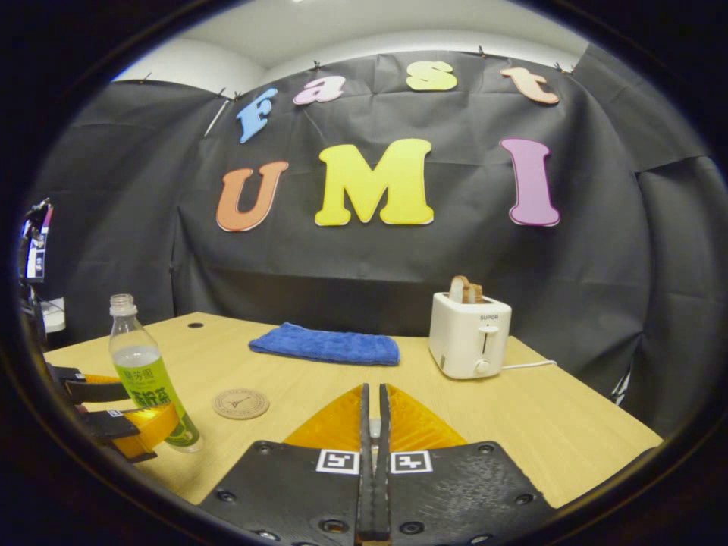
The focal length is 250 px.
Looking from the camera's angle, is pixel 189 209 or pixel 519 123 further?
pixel 189 209

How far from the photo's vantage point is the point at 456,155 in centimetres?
58.1

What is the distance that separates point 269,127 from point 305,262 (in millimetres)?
686

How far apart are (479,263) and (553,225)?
0.25 meters

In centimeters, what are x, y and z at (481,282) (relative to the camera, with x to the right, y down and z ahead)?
(31.4, 2.7, 58.8)

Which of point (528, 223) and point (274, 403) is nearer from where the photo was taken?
point (274, 403)

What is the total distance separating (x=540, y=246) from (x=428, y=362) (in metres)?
0.45

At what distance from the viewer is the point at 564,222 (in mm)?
480

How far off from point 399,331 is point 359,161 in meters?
0.59

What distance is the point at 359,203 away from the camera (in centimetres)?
67.4

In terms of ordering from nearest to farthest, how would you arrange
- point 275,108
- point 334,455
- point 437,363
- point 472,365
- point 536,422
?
point 334,455 → point 536,422 → point 472,365 → point 437,363 → point 275,108

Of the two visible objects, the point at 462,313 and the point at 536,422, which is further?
the point at 462,313

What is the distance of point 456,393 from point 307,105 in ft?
3.73

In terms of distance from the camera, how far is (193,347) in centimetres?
46.7

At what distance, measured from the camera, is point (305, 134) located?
2.373 feet

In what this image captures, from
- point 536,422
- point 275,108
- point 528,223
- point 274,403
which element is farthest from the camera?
point 275,108

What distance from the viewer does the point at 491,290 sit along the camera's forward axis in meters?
0.58

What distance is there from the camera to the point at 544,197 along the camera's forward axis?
48.3 cm

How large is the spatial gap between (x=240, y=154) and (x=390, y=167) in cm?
65.4

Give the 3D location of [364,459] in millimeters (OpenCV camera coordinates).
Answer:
(-2, 80, 65)

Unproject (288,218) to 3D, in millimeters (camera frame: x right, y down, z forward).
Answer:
(-243, -197, 729)

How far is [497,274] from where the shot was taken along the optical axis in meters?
0.57

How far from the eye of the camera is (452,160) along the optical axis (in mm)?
585
